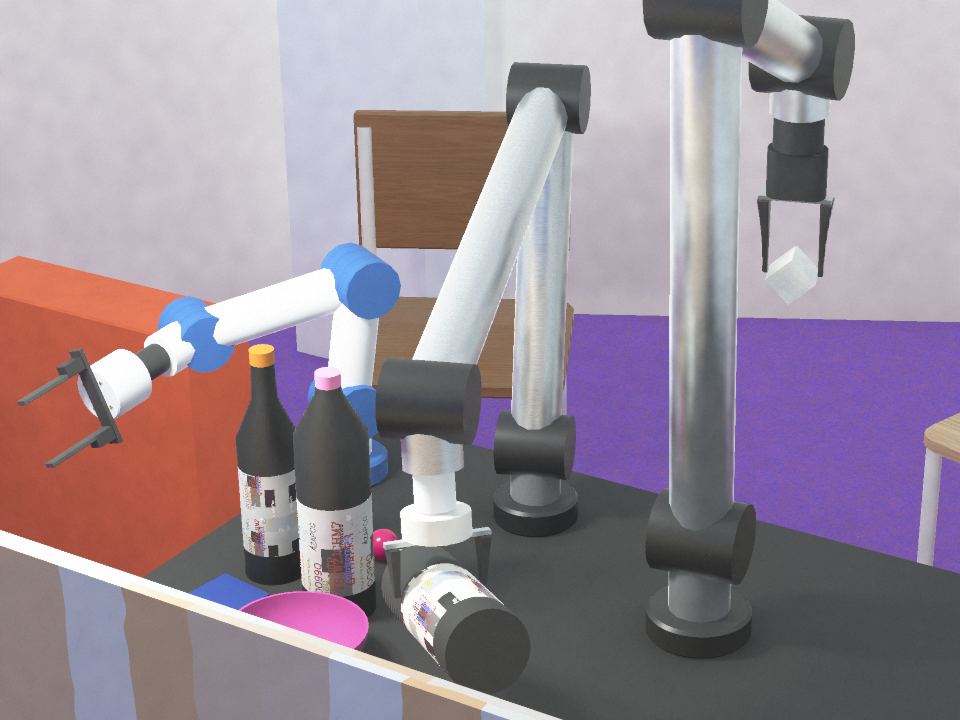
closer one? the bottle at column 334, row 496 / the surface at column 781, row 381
The bottle at column 334, row 496

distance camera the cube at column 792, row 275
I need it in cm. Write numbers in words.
Two hundred forty-five centimetres

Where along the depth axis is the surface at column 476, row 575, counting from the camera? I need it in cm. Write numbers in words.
Two hundred forty-six centimetres

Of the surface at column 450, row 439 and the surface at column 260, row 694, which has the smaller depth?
The surface at column 260, row 694

